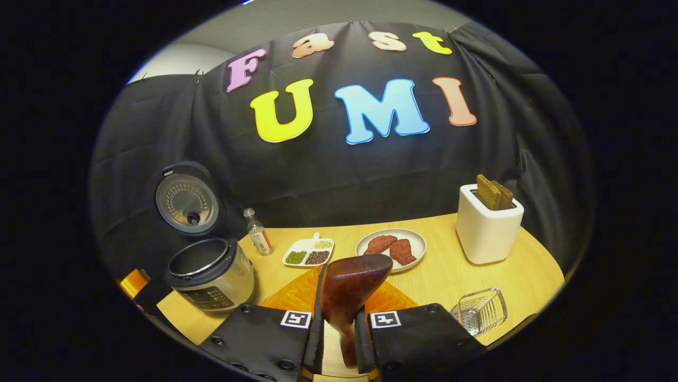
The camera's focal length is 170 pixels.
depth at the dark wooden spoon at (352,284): 67 mm.
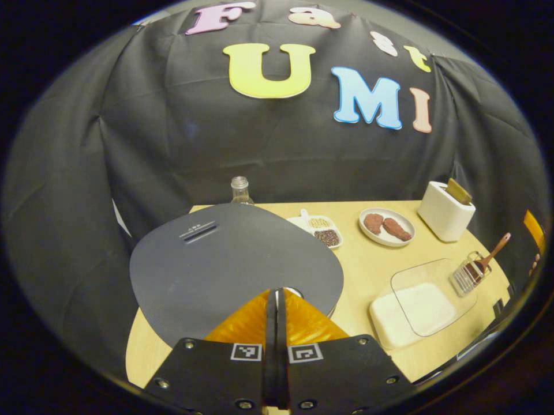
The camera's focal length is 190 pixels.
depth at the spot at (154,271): 179 mm.
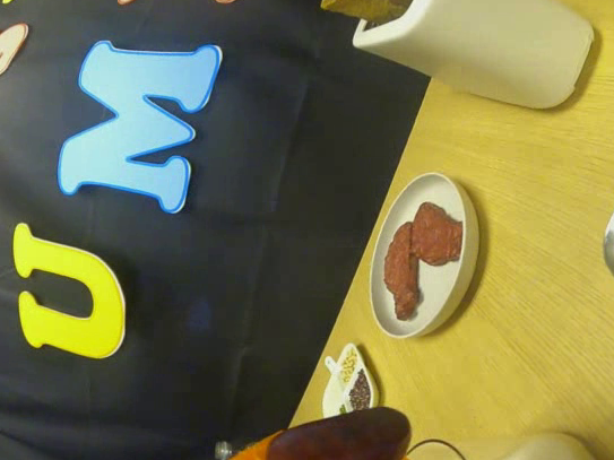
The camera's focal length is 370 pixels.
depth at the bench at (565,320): 203 mm.
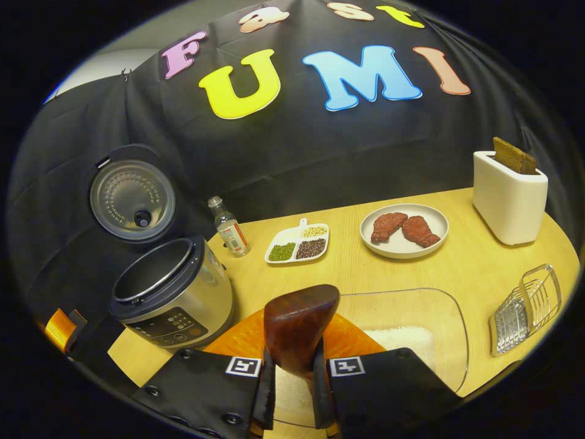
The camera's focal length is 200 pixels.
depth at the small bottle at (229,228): 498 mm.
